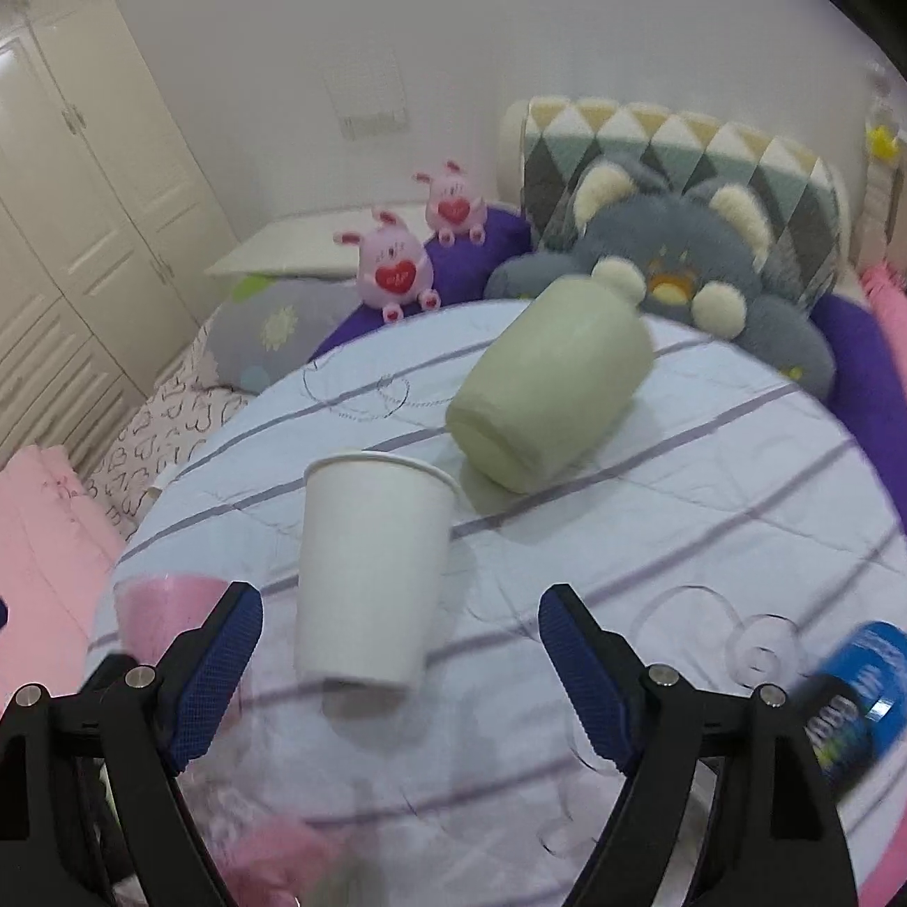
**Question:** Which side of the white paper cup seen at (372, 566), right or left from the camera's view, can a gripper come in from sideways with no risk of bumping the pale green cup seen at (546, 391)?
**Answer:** left

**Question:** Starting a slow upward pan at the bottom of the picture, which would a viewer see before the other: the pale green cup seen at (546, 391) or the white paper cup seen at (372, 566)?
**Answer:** the white paper cup

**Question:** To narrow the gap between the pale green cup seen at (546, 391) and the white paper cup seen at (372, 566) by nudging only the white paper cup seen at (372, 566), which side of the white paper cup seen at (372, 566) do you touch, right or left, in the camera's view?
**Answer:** left

